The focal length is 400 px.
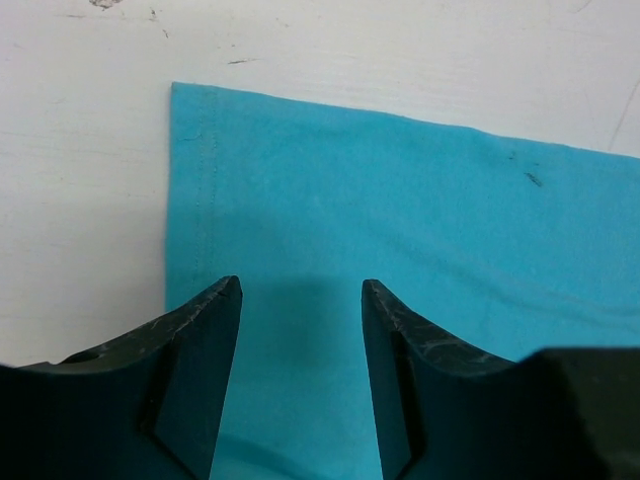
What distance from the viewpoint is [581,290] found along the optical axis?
20.7 cm

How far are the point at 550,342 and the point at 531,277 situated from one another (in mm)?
34

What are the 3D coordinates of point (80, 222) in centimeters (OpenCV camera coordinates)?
(-10.7, -0.8, 17.5)

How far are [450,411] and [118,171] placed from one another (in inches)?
6.89

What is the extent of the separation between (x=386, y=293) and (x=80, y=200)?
0.467 feet

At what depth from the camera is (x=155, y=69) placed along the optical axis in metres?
0.186

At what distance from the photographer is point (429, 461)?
6.9cm

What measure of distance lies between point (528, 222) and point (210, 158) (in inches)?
6.41

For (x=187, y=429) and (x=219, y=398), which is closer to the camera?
(x=187, y=429)

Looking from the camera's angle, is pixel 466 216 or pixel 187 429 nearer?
pixel 187 429

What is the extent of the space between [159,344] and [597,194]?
0.229 metres

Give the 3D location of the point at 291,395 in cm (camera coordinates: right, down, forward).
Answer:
(-1.3, 7.1, 18.0)

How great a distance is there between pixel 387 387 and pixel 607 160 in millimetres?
201

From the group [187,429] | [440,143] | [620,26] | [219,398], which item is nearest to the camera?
[187,429]

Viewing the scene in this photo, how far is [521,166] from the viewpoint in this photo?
0.208 m

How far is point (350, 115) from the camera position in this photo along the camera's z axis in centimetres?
19.8

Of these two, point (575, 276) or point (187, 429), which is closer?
point (187, 429)

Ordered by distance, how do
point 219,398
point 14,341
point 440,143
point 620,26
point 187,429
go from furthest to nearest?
point 620,26
point 440,143
point 14,341
point 219,398
point 187,429

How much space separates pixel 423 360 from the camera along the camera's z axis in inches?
2.85

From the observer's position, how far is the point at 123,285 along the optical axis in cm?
17.5

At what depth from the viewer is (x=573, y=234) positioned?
0.686ft

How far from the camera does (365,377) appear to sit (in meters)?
0.186

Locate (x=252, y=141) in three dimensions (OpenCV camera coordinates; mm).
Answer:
(-32, -47, 189)
